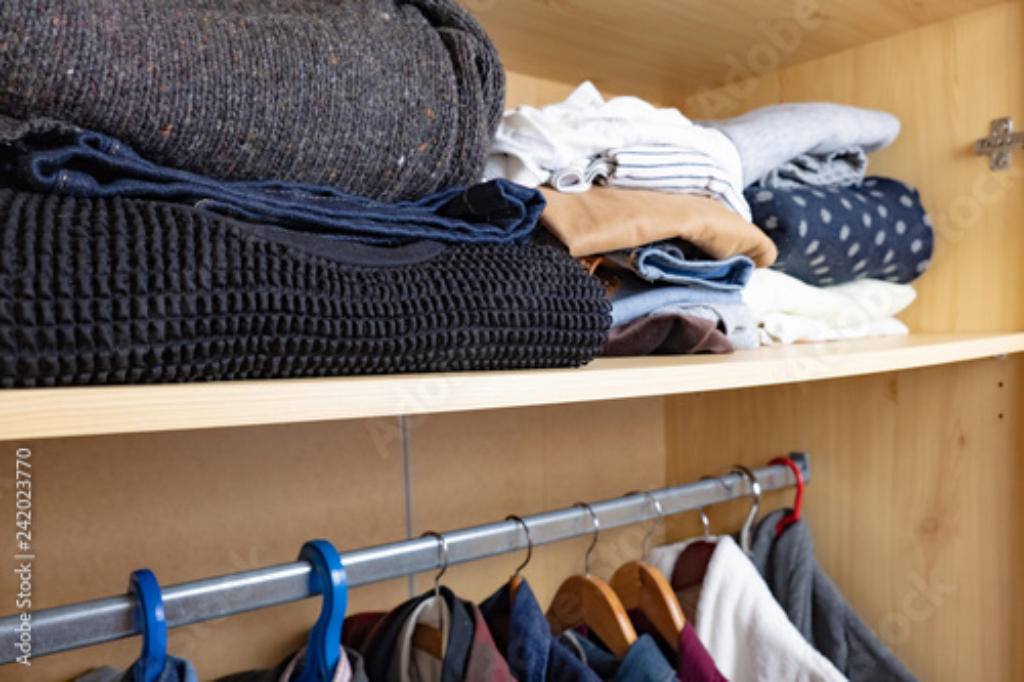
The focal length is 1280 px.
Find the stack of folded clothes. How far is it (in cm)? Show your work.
Location: (644, 216)
Opposite edges: (549, 105), (756, 345)
Size in the image = √((756 − 549)² + (345 − 105)²) = 317 px
Actual size ≈ 32.3 cm
Distance = focal length × actual size ÷ size in the image = 1280 × 32.3 ÷ 317 = 130.4 cm
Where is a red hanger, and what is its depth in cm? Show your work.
Location: (799, 496)
Opposite edges: (781, 533), (791, 459)
Size in the image = √((791 − 781)² + (533 − 459)²) = 75 px
Actual size ≈ 9.8 cm
Distance = focal length × actual size ÷ size in the image = 1280 × 9.8 ÷ 75 = 167.3 cm
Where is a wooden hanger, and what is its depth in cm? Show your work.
Location: (650, 592)
Opposite edges: (644, 494), (674, 650)
Size in the image = √((674 − 644)² + (650 − 494)²) = 159 px
Actual size ≈ 17.5 cm
Distance = focal length × actual size ÷ size in the image = 1280 × 17.5 ÷ 159 = 140.9 cm
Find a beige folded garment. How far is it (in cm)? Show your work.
Location: (652, 224)
Opposite edges: (541, 214), (773, 242)
Size in the image = √((773 − 541)² + (242 − 214)²) = 234 px
Actual size ≈ 23.0 cm
Distance = focal length × actual size ÷ size in the image = 1280 × 23.0 ÷ 234 = 125.8 cm
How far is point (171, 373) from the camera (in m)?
0.936
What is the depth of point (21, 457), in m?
1.297
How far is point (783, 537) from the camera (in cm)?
166.8
